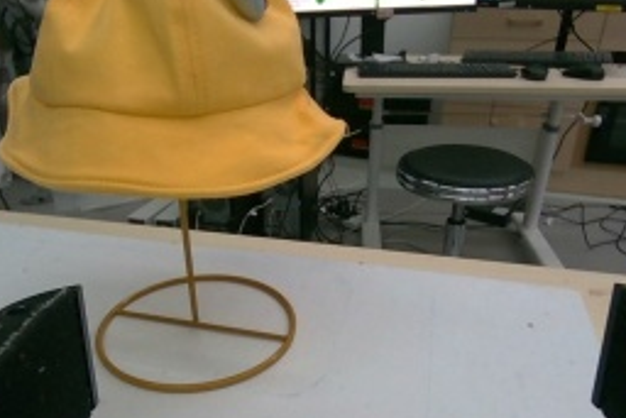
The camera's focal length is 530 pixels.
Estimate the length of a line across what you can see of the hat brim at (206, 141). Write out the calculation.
True size ~ 18.9 cm
Edge pixels: (6, 135), (333, 146)
Size in pixels = sqrt((333 - 6)**2 + (146 - 135)**2) = 327 px
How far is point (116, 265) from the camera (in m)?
0.530
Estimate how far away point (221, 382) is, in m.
0.367
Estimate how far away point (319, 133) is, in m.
0.318
